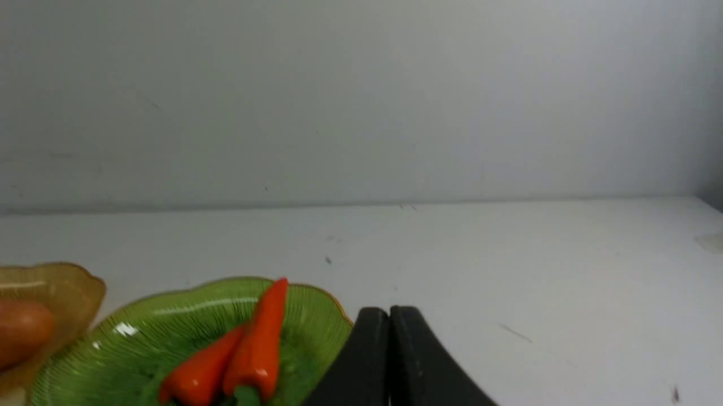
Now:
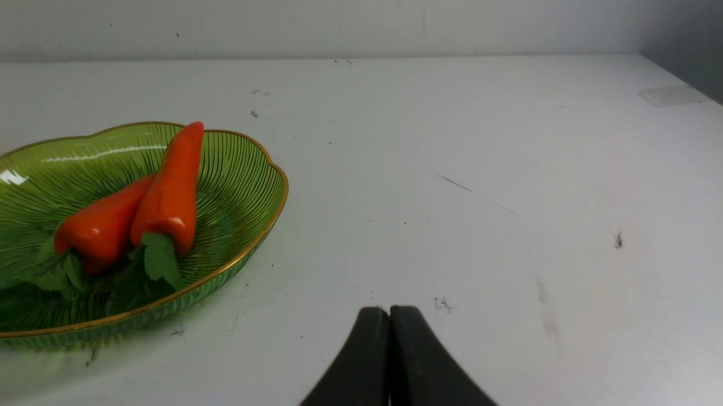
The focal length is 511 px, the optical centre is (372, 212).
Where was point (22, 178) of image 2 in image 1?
[134, 329]
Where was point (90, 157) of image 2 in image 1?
[189, 307]
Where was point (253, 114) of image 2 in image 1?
[327, 260]
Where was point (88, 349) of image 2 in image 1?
out of view
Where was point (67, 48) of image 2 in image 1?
[170, 197]
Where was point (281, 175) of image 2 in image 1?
hidden
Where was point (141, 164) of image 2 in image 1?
[231, 312]
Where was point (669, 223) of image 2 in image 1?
out of view
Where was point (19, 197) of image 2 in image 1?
[129, 344]
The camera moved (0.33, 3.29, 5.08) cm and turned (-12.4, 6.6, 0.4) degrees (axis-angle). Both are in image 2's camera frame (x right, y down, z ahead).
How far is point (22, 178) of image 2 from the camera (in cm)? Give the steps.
Match in image 1: (134, 329)
Lens distortion: small
Without the rotation = (134, 329) rotated by (12.4, -6.6, -0.4) degrees = (66, 222)
Shift in x = 66 - 22 = 44 px
Pixels from centre = 66 - 372 = -306 px
Depth = (focal length * move right - pixels from centre * move ahead) / shift = (511 * 0.33 - (-306) * 5.08) / 44 = (168.63 - (-1554.48)) / 44 = 1723.11 / 44 = 39.2 cm
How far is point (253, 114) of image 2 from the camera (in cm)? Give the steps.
Match in image 1: (327, 260)
Lens distortion: small
Without the rotation = (327, 260) rotated by (12.4, -6.6, -0.4) degrees = (266, 149)
Shift in y = 149 - 114 = 35 px
Pixels from centre = 149 - 212 = -63 px
Depth = (focal length * move down - pixels from centre * move ahead) / shift = (511 * 3.29 - (-63) * 5.08) / 35 = (1681.19 - (-320.04)) / 35 = 2001.23 / 35 = 57.2 cm
